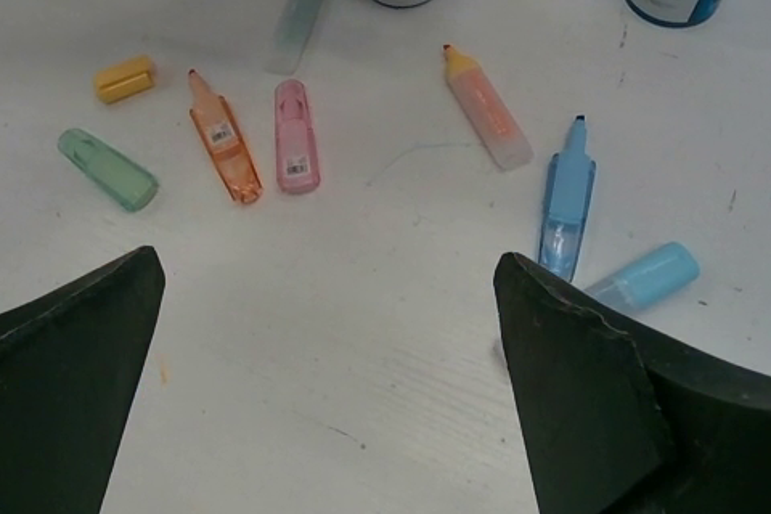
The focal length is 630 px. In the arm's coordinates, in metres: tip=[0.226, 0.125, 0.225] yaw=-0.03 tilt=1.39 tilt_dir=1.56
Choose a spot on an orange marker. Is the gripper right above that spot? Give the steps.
Orange marker: at (490, 118)
Where the gripper would land: (389, 418)
Error right in the picture ≈ 0.069 m
Error up in the picture ≈ 0.179 m
Picture right, in the arm's axes = (cos(yaw), sin(yaw)) = (cos(-0.03), sin(-0.03)) = (1.000, -0.030)
Picture up, in the arm's axes = (-sin(yaw), cos(yaw)) = (0.030, 1.000)
Move = error right · picture right + error up · picture up = 0.069 · (1.000, -0.030) + 0.179 · (0.030, 1.000) = (0.074, 0.177) m
Target = tip + move = (0.226, 0.125) + (0.074, 0.177) = (0.300, 0.302) m
Length of the move = √(0.074² + 0.177²) = 0.192 m
Lined up (within 0.02 m)? 0.192 ≥ 0.02, so no
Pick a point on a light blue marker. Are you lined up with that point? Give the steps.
Light blue marker: at (572, 169)
Where the gripper would land: (389, 418)
Error right in the picture ≈ 0.114 m
Error up in the picture ≈ 0.138 m
Picture right, in the arm's axes = (cos(yaw), sin(yaw)) = (cos(-0.03), sin(-0.03)) = (1.000, -0.030)
Picture up, in the arm's axes = (-sin(yaw), cos(yaw)) = (0.030, 1.000)
Move = error right · picture right + error up · picture up = 0.114 · (1.000, -0.030) + 0.138 · (0.030, 1.000) = (0.118, 0.135) m
Target = tip + move = (0.226, 0.125) + (0.118, 0.135) = (0.344, 0.260) m
Length of the move = √(0.118² + 0.135²) = 0.179 m
Lined up (within 0.02 m)? 0.179 ≥ 0.02, so no
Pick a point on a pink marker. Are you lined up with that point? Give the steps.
Pink marker: at (297, 171)
Where the gripper would land: (389, 418)
Error right in the picture ≈ -0.053 m
Error up in the picture ≈ 0.146 m
Picture right, in the arm's axes = (cos(yaw), sin(yaw)) = (cos(-0.03), sin(-0.03)) = (1.000, -0.030)
Picture up, in the arm's axes = (-sin(yaw), cos(yaw)) = (0.030, 1.000)
Move = error right · picture right + error up · picture up = -0.053 · (1.000, -0.030) + 0.146 · (0.030, 1.000) = (-0.049, 0.148) m
Target = tip + move = (0.226, 0.125) + (-0.049, 0.148) = (0.177, 0.273) m
Length of the move = √((-0.049)² + 0.148²) = 0.156 m
Lined up (within 0.02 m)? 0.156 ≥ 0.02, so no
